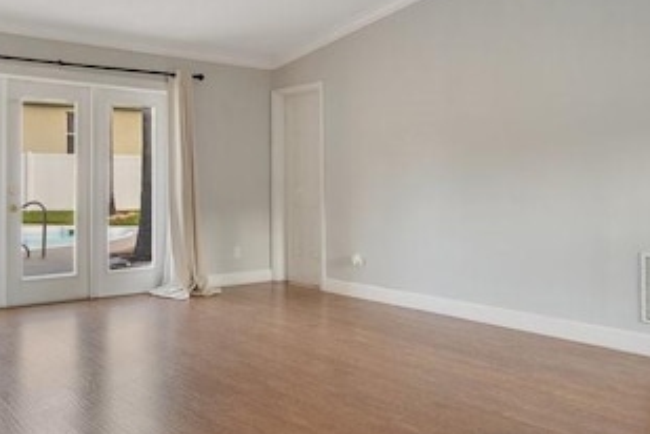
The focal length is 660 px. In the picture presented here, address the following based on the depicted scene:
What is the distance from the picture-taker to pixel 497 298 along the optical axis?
5.68m

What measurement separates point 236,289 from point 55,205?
7.00ft

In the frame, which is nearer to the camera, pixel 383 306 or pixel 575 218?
pixel 575 218

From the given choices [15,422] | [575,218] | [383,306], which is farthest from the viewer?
[383,306]

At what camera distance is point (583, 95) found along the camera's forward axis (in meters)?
5.09

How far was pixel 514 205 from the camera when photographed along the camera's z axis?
552cm

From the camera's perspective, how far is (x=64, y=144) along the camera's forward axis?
6.15 m

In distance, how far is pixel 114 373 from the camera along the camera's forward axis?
411 cm

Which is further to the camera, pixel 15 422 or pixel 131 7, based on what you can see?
pixel 131 7

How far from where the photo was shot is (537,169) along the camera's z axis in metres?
5.37

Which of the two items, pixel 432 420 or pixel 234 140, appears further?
pixel 234 140

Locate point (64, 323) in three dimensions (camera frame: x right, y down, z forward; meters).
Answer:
(-2.20, 0.88, 5.42)

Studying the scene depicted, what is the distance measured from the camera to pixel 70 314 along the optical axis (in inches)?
226

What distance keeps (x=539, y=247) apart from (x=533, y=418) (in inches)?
81.3

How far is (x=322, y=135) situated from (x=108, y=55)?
2.41 metres

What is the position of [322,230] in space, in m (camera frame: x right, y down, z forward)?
(-0.05, 0.13, 7.24)

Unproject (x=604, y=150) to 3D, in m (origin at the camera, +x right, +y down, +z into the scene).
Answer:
(2.02, -0.50, 5.00)

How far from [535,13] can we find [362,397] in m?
3.34

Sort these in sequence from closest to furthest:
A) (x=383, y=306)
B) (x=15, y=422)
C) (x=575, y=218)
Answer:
1. (x=15, y=422)
2. (x=575, y=218)
3. (x=383, y=306)

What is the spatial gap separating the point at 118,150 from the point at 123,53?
991mm

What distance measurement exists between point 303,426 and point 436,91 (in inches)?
143

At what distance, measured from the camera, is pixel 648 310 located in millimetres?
4839

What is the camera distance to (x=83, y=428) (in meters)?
3.22
